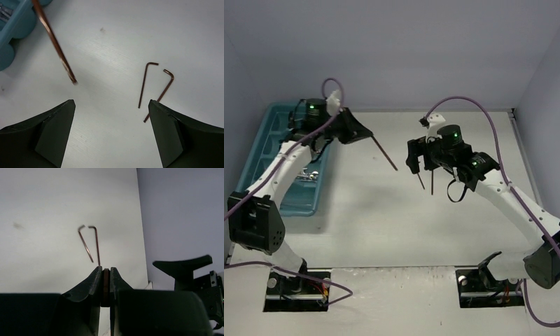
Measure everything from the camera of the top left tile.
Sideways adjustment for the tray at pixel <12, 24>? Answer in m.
I'd say 0.247m to the left.
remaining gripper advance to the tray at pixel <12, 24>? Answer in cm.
Around 25.0cm to go.
